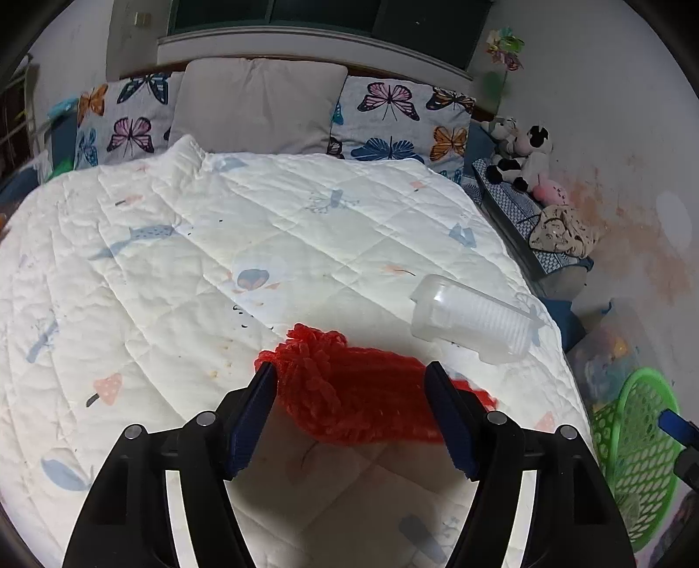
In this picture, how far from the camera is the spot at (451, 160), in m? 0.906
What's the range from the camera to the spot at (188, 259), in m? 0.177
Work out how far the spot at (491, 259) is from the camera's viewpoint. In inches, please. 10.5
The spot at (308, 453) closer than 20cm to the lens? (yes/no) Yes
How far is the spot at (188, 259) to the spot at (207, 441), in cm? 15.9
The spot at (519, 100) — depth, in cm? 91.8
